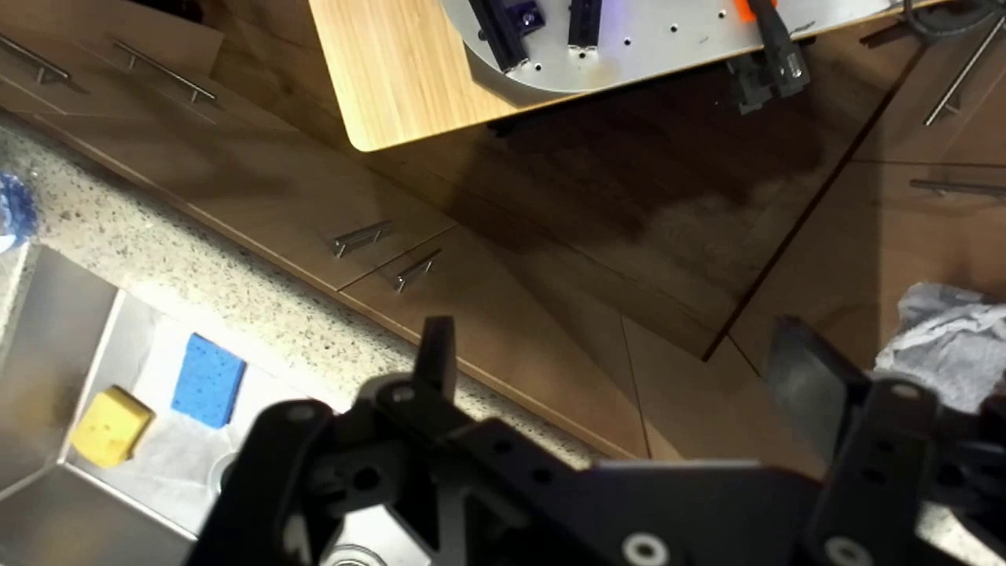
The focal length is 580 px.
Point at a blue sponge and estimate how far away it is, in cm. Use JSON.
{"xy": [207, 380], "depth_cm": 73.8}
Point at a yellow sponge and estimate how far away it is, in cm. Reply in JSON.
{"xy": [111, 425], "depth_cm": 77.1}
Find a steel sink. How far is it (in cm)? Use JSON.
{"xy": [55, 347], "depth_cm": 67.7}
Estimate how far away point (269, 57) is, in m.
1.33
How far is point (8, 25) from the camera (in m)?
0.83
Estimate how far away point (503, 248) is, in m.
1.27
